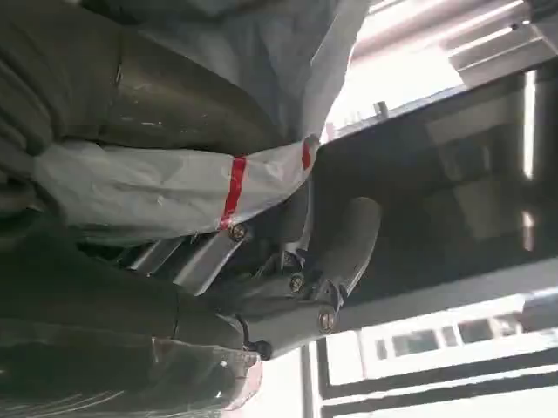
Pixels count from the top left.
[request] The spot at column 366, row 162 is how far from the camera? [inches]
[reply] Looks like 9.9 in.
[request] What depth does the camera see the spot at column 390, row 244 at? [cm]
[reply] Somewhere near 21.1 cm.
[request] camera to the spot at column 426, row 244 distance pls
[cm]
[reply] Around 20.2 cm.
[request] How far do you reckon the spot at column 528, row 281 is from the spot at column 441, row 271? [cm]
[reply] It comes to 4.1 cm.
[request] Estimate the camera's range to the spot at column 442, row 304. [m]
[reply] It's roughly 0.193 m from the lens.
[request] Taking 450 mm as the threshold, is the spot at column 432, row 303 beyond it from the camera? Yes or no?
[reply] No.
